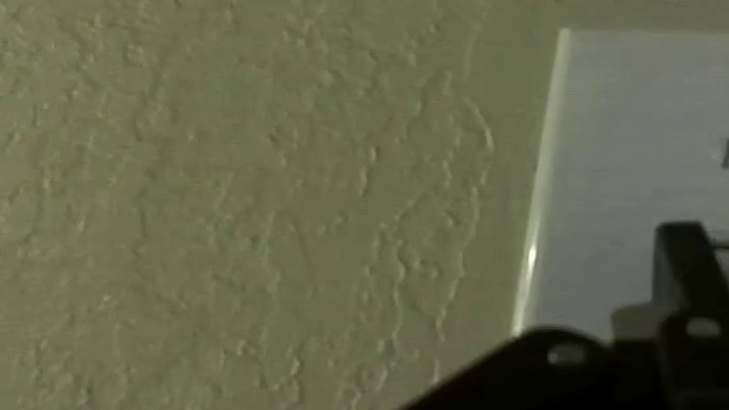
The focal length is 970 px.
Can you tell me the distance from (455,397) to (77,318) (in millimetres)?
139

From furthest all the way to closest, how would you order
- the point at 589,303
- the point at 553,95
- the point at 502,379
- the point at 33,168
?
the point at 33,168 → the point at 553,95 → the point at 589,303 → the point at 502,379

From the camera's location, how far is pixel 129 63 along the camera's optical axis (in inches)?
10.36

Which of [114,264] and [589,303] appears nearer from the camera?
[589,303]

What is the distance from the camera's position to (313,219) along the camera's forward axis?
0.221 meters

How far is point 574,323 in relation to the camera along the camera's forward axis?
0.188 meters

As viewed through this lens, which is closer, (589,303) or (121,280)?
(589,303)

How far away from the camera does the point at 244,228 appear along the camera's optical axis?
22.7 cm

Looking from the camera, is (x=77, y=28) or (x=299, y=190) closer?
(x=299, y=190)

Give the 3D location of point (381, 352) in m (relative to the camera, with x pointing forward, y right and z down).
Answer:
(0.201, 0.004, 0.030)

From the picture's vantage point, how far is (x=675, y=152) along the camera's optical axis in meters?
0.197

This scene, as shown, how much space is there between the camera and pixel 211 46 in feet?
0.843

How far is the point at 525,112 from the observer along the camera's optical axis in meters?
0.216

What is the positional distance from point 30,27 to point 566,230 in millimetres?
162

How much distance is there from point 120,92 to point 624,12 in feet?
0.417

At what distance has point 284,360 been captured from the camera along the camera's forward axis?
0.208 metres

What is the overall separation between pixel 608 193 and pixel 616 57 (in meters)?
0.035

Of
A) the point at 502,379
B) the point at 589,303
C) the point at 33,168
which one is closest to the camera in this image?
the point at 502,379

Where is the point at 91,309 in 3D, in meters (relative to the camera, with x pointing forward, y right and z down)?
(0.230, -0.059, 0.023)

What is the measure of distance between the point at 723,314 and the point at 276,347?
0.108m

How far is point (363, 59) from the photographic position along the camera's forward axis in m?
0.239

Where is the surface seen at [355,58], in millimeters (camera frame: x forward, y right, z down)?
(240, -2, -36)

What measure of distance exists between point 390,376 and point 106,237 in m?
0.080
